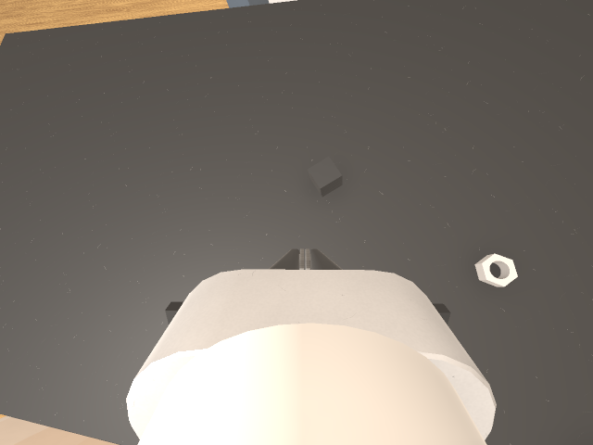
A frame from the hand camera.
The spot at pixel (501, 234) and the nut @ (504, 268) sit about 52 mm from each other.
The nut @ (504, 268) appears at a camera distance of 359 mm.
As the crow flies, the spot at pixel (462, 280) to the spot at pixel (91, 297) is 624 mm.
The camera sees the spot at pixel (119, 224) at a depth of 500 mm.
